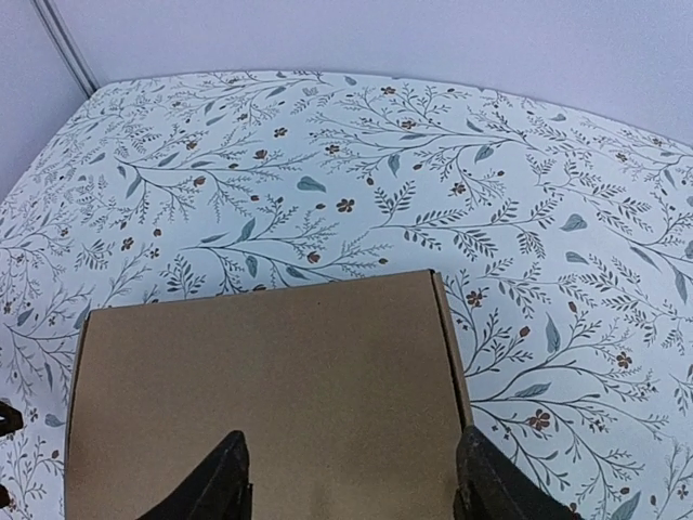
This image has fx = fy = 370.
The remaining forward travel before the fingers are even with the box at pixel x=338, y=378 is 0.088m.
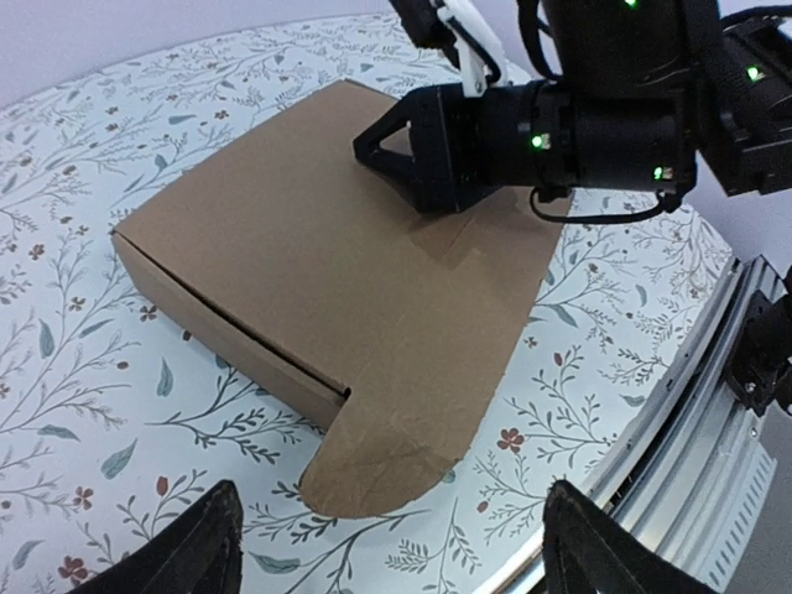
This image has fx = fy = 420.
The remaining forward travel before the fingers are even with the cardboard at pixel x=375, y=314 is 0.127m.
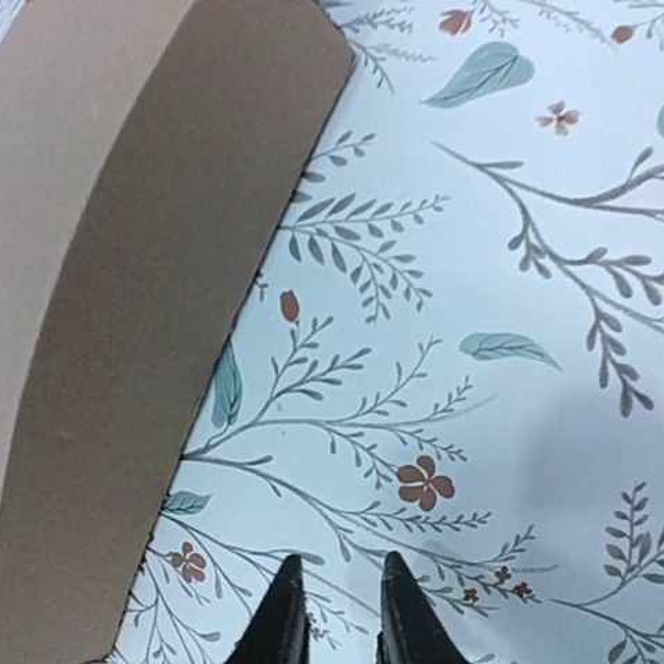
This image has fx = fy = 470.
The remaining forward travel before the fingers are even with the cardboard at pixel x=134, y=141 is 0.039m.
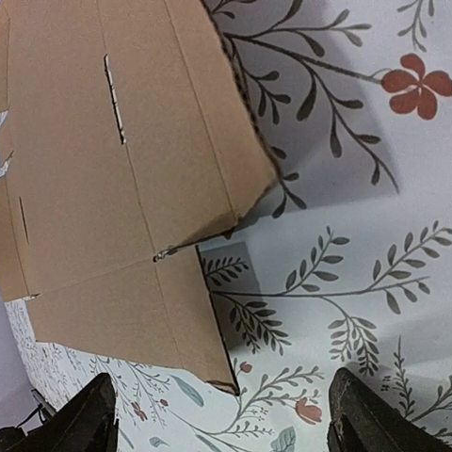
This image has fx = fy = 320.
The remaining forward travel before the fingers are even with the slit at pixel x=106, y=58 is 0.126m.
